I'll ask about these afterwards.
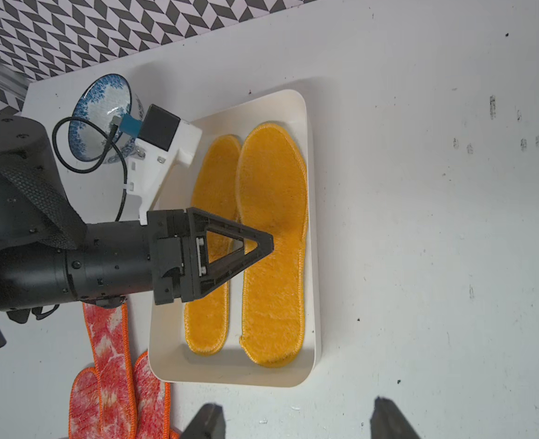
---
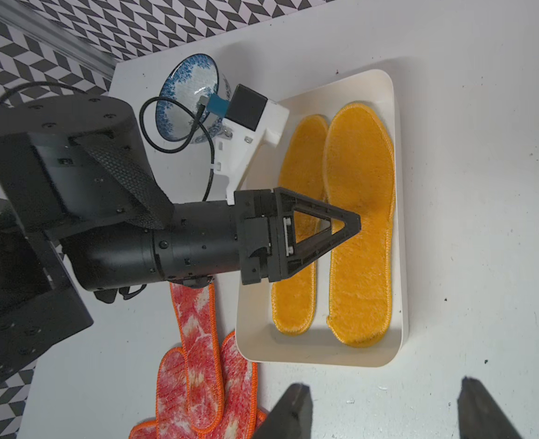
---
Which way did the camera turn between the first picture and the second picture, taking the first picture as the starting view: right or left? Left
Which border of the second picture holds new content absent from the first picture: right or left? Left
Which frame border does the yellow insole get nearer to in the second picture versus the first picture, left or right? Right
